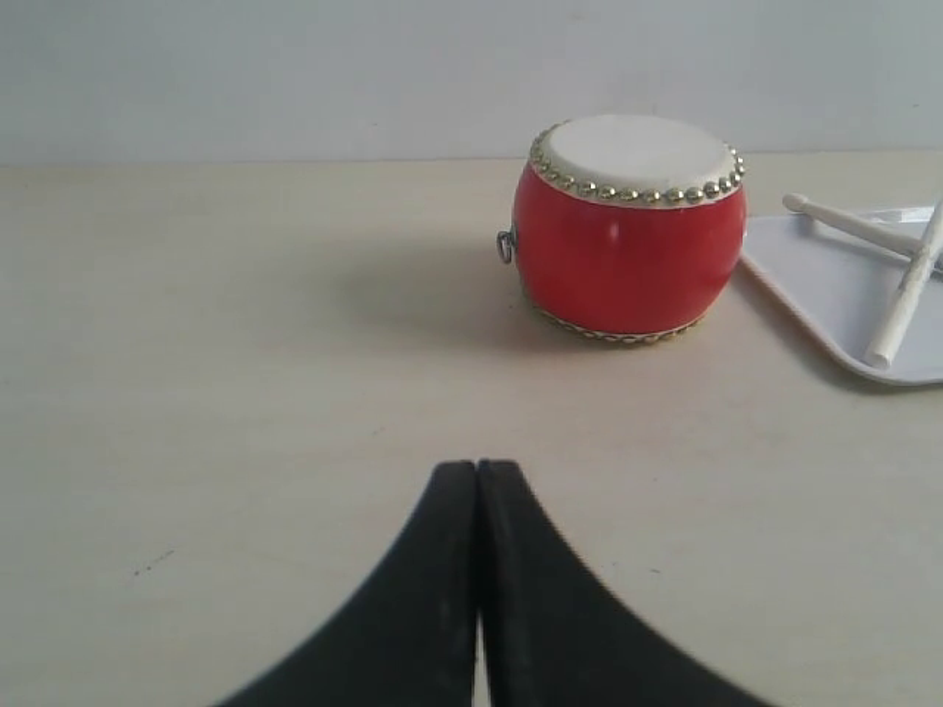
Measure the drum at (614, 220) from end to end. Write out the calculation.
Actual span ≈ 13.3 cm
Edge pixels: (518, 185), (733, 265)
Span in pixels = √((733 − 518)² + (265 − 185)²) = 229 px
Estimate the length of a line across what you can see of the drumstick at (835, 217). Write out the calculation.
Actual span ≈ 10.2 cm
Edge pixels: (783, 197), (917, 250)
Span in pixels = √((917 − 783)² + (250 − 197)²) = 144 px
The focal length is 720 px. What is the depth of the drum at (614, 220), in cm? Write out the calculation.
Depth = focal length × actual span / span in pixels = 720 × 13.3 / 229 = 41.8 cm
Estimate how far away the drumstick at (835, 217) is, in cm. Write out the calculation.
Depth = focal length × actual span / span in pixels = 720 × 10.2 / 144 = 51.0 cm
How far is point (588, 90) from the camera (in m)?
0.645
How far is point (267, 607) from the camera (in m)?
0.292
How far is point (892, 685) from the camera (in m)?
0.269
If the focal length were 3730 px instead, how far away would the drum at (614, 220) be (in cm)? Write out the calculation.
Depth = focal length × actual span / span in pixels = 3730 × 13.3 / 229 = 216.6 cm
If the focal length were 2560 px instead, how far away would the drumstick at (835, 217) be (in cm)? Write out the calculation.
Depth = focal length × actual span / span in pixels = 2560 × 10.2 / 144 = 181.3 cm
